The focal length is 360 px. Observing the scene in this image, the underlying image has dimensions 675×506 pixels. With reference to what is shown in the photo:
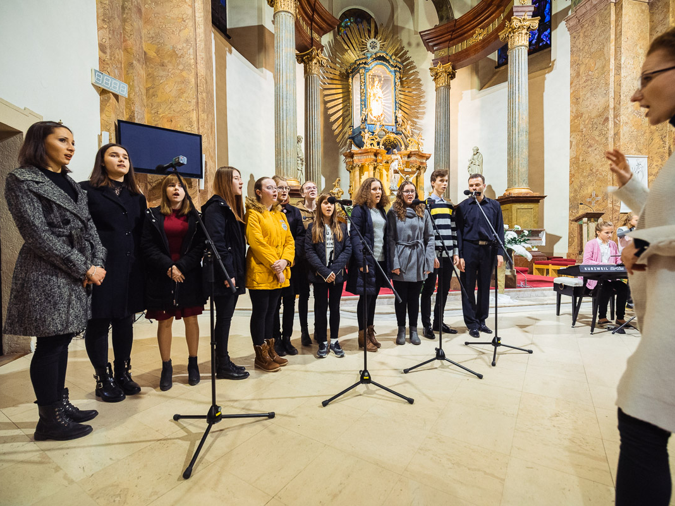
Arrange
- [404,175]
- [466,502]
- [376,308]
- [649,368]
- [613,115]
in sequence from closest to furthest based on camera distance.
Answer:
[649,368]
[466,502]
[376,308]
[613,115]
[404,175]

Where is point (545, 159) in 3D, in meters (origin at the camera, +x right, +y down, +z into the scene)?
(6.38, -2.87, 10.86)

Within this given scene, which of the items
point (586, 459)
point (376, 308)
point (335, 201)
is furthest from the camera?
point (376, 308)

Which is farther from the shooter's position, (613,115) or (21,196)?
(613,115)

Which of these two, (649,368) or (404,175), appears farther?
(404,175)

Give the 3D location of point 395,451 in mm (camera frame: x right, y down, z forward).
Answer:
(305, 1029, 1856)

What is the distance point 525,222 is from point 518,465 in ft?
29.3

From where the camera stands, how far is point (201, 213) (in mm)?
2796

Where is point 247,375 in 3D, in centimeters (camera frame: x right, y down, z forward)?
(-72, 98, 289)

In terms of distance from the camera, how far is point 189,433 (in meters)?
2.10

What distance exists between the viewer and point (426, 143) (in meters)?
13.2

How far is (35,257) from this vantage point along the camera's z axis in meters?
1.99

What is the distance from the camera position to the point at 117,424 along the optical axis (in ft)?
7.26

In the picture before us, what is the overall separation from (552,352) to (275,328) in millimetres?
2711

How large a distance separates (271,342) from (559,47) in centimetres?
1222

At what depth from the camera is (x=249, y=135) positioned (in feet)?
33.0

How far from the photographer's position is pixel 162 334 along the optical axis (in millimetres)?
2728

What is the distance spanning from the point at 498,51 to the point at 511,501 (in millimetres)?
14125

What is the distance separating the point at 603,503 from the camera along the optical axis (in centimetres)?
147

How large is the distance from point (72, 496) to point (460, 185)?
13231 mm

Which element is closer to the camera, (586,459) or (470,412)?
(586,459)

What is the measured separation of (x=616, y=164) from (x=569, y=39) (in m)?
12.1

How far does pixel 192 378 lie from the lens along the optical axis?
2.82 meters
